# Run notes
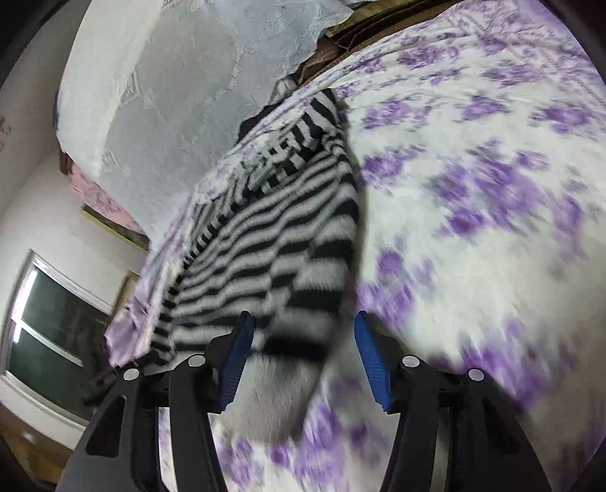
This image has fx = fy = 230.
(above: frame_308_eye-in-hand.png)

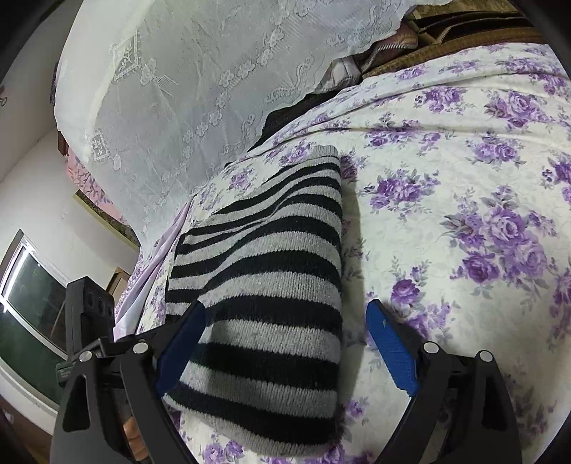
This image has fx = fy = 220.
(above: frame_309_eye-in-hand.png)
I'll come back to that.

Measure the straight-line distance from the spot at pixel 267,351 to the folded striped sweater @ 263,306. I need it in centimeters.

2.3

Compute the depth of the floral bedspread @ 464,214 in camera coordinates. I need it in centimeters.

10.2

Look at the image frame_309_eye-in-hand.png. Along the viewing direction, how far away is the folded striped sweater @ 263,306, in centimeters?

11.0

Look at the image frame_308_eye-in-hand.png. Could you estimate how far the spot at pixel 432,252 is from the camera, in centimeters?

9.9

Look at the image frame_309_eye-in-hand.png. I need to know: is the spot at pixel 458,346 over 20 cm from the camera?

No.

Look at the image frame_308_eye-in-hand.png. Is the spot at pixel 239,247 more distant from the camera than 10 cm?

Yes.

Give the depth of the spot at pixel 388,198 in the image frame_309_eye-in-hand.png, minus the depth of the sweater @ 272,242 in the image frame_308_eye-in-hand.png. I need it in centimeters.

-4.5

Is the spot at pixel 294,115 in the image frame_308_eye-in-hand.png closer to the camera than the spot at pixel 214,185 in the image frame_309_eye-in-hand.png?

Yes.

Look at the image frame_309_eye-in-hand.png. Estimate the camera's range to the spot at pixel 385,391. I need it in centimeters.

7.8

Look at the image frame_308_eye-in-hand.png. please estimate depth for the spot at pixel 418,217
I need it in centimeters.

11.4

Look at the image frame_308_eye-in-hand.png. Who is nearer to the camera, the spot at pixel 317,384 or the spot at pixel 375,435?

spot at pixel 375,435

